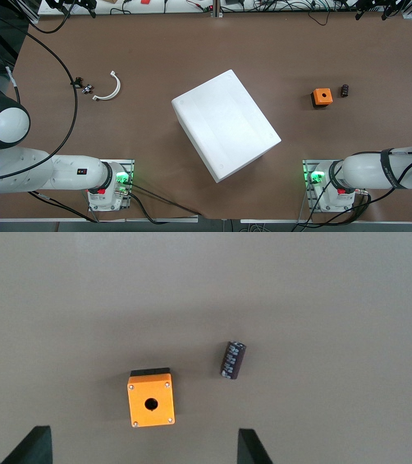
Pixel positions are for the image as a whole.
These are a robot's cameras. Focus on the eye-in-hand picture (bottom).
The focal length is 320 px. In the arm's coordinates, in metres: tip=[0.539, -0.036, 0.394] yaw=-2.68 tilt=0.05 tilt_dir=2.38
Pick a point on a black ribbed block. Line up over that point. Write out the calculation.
Black ribbed block: pixel (233, 360)
Where the gripper would land: (156, 317)
Gap right in the picture ≈ 0.131 m
Gap up in the picture ≈ -0.074 m
Picture right, in the arm's axes = (cos(yaw), sin(yaw)) = (cos(-2.68), sin(-2.68)) = (-0.895, -0.445)
Picture up, in the arm's axes = (-sin(yaw), cos(yaw)) = (0.445, -0.895)
Move = gap right * picture right + gap up * picture up = 0.131 * (-0.895, -0.445) + (-0.074) * (0.445, -0.895) = (-0.150, 0.008) m
New position = tip + move = (0.539, -0.036) + (-0.150, 0.008) = (0.389, -0.028) m
Length of the move = sqrt((-0.150)^2 + 0.008^2) = 0.150 m
Lined up before moving (within 0.02 m)? 0.150 >= 0.02, so no
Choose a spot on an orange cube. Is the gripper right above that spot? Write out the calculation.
Orange cube: pixel (151, 402)
Where the gripper would land: (156, 317)
Gap right in the picture ≈ -0.010 m
Gap up in the picture ≈ -0.135 m
Picture right, in the arm's axes = (cos(yaw), sin(yaw)) = (cos(-2.68), sin(-2.68)) = (-0.895, -0.445)
Picture up, in the arm's axes = (-sin(yaw), cos(yaw)) = (0.445, -0.895)
Move = gap right * picture right + gap up * picture up = -0.010 * (-0.895, -0.445) + (-0.135) * (0.445, -0.895) = (-0.051, 0.125) m
New position = tip + move = (0.539, -0.036) + (-0.051, 0.125) = (0.488, 0.089) m
Length of the move = sqrt((-0.051)^2 + 0.125^2) = 0.135 m
Lined up (within 0.02 m)? 0.135 >= 0.02, so no
